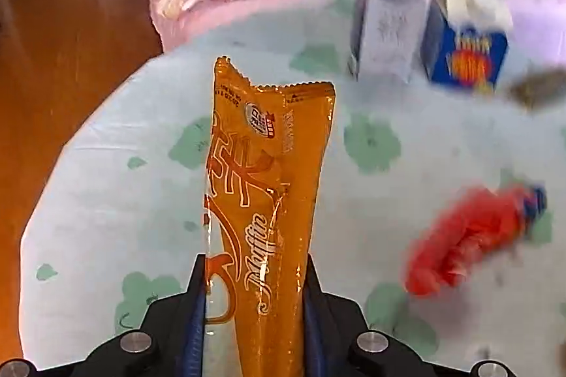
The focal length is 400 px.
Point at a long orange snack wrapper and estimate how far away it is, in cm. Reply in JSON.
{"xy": [262, 235], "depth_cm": 10.8}
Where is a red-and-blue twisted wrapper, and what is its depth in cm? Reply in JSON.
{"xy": [474, 235], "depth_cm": 21.2}
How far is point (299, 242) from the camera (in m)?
0.10
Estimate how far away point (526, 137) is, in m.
0.30
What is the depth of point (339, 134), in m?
0.31
